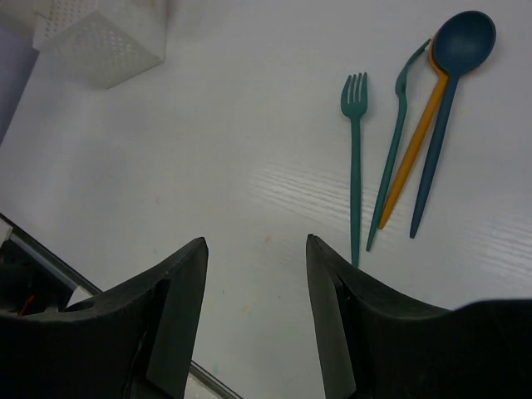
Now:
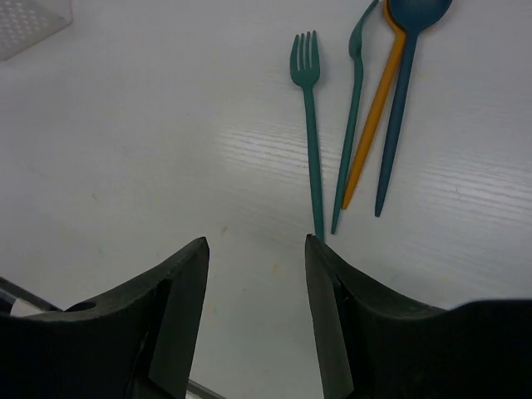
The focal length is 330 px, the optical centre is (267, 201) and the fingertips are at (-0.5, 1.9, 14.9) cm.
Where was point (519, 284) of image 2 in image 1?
out of view
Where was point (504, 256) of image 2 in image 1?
out of view
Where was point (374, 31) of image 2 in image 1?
[419, 73]
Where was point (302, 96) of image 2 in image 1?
[349, 126]
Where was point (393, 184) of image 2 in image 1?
[429, 209]
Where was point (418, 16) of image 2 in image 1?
[460, 61]
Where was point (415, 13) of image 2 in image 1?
[457, 59]
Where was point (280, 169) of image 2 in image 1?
[324, 189]
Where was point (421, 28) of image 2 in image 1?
[462, 72]
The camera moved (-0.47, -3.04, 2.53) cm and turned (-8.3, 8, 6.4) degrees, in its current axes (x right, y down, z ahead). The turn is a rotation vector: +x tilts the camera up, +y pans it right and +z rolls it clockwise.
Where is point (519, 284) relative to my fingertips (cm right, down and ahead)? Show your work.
Match in image 1: out of view, so can't triangulate
Estimated depth ~ 20.8 cm
Right of the camera ~ 16.1 cm
Down from the camera ~ 5.3 cm
Offset = (right, down, depth) - fingertips = (16.1, 5.3, 20.8) - (-0.5, 1.9, 14.9) = (16.6, 3.4, 5.9) cm
Is that point where the fingertips would close? no
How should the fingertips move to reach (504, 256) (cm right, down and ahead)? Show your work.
Match in image 1: out of view, so can't triangulate
Estimated depth ~ 21.1 cm
Right of the camera ~ 15.4 cm
Down from the camera ~ 3.5 cm
Offset = (right, down, depth) - fingertips = (15.4, 3.5, 21.1) - (-0.5, 1.9, 14.9) = (15.9, 1.6, 6.2) cm
Is that point where the fingertips would close? no
